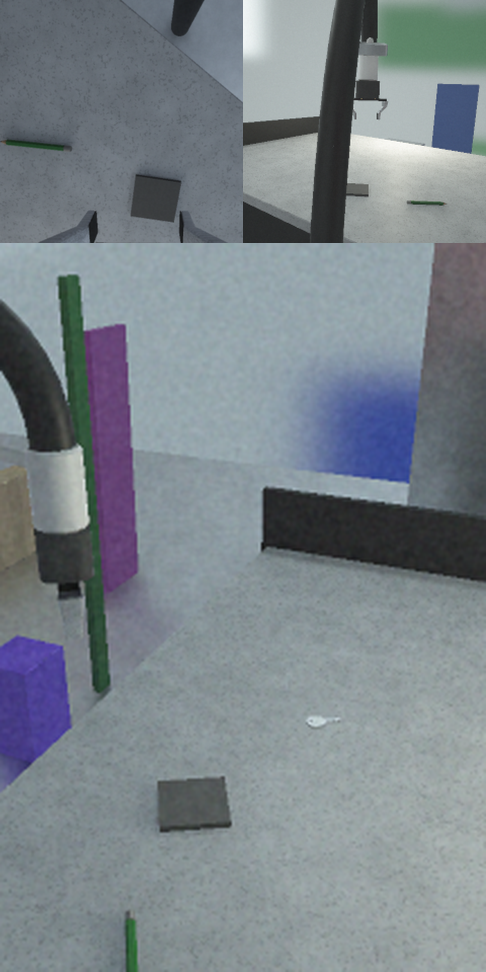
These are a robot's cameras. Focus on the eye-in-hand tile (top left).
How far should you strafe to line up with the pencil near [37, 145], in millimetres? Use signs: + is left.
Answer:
186
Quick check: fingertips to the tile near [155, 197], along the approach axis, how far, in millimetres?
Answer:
242
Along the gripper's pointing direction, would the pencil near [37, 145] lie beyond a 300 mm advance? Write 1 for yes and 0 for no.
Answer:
0
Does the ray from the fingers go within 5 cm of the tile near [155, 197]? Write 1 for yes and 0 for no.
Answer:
0
